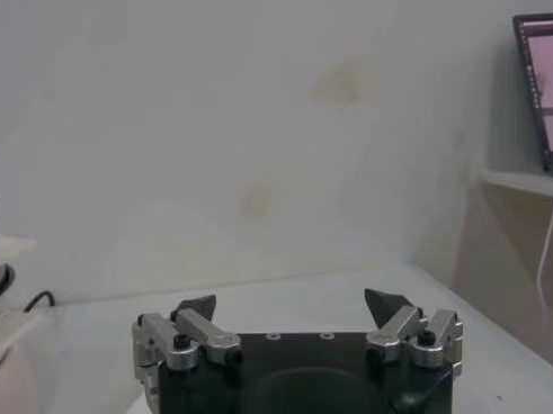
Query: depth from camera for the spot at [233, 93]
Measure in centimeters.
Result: Maybe 58.0 centimeters.
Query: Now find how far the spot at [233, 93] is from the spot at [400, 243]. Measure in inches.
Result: About 15.4 inches apart.
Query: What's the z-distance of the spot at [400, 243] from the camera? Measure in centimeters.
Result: Around 67.5 centimeters.
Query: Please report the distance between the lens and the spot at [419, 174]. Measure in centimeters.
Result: It's 65.5 centimeters away.
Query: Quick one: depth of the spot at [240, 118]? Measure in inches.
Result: Maybe 23.2 inches.
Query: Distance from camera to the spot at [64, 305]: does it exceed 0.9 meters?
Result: No.
